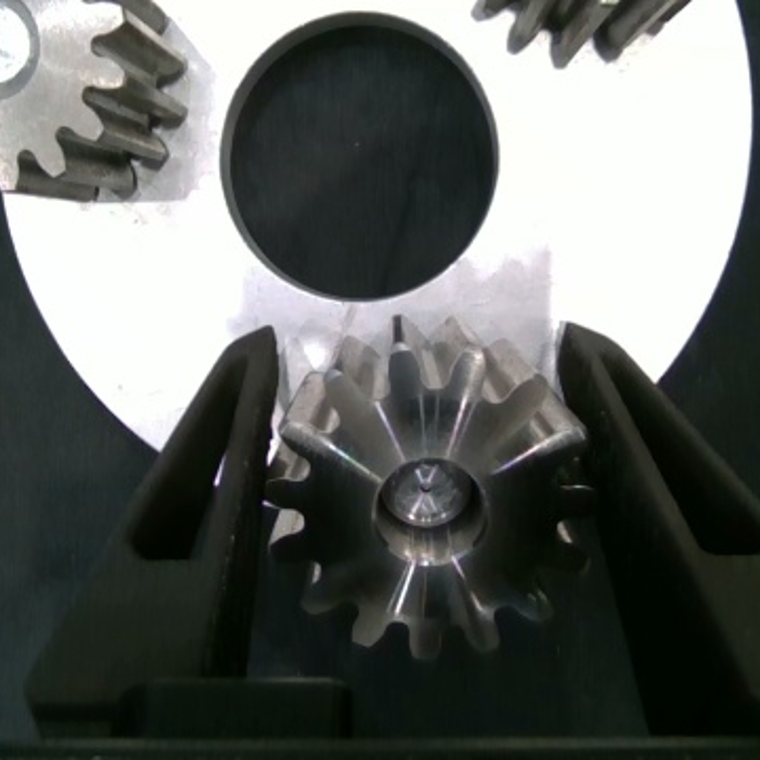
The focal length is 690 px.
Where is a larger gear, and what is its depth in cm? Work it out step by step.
Pixel: (423, 507)
Edges: (427, 338), (427, 657)
Span in the image = 657 − 338 = 319 px
Physical span ≈ 4.8 cm
Distance from the camera = focal length × physical span / span in the image = 690 × 4.8 / 319 = 10.4 cm
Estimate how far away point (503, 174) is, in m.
0.122
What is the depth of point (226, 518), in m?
0.081
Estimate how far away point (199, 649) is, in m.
0.067
